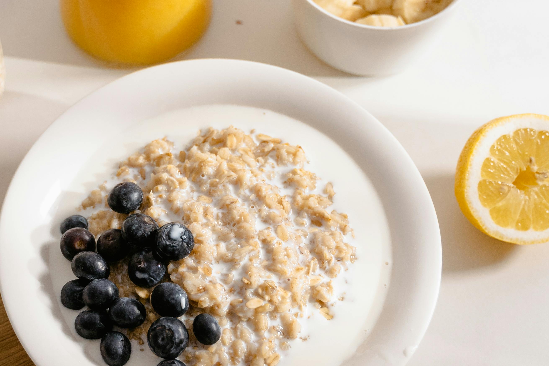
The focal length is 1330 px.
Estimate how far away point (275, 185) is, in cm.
63.9
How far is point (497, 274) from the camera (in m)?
0.655
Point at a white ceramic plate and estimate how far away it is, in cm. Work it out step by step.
Position in the image: (313, 360)
Edges: (1, 221), (438, 281)
Span in pixels = sqrt((438 - 1)**2 + (281 - 221)**2) = 441 px
Real span ~ 20.5 cm
Depth = focal length * real span / span in pixels = 1330 * 20.5 / 441 = 61.8 cm
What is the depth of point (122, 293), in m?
0.611
